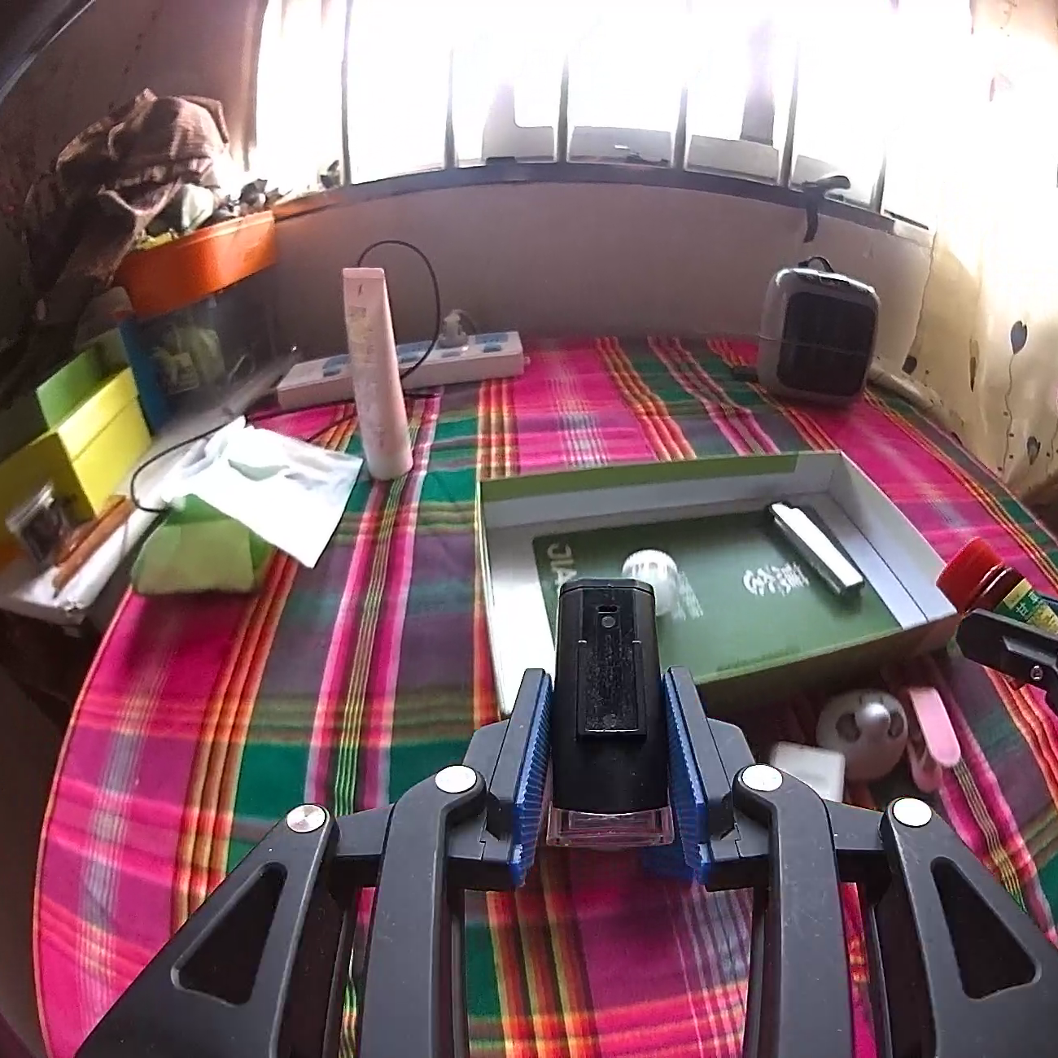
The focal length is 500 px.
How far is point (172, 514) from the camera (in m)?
0.199
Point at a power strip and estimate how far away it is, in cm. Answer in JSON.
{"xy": [488, 354], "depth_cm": 44.8}
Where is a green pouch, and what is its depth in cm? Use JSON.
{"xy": [198, 548], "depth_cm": 21.2}
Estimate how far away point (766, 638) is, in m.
0.237
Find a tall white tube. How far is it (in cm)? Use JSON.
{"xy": [370, 343], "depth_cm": 26.3}
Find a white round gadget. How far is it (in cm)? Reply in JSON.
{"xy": [655, 567], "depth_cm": 23.3}
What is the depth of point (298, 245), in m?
0.474
